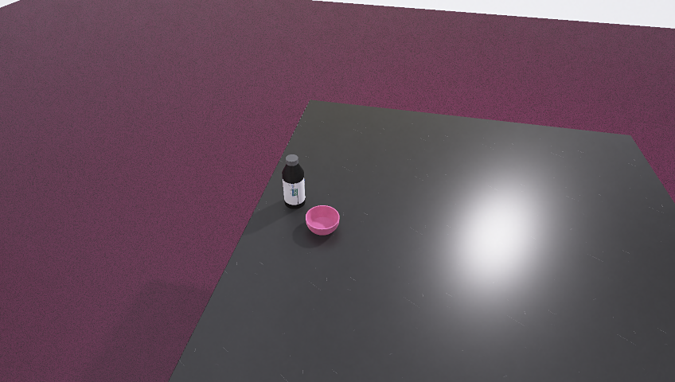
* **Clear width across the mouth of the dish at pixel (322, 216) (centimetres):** 7.8 cm
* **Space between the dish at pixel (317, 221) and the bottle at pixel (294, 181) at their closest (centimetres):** 4.7 cm
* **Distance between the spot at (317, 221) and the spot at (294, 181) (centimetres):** 11.8 cm
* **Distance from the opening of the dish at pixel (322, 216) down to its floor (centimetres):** 3.0 cm
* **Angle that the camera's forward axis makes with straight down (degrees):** 49 deg
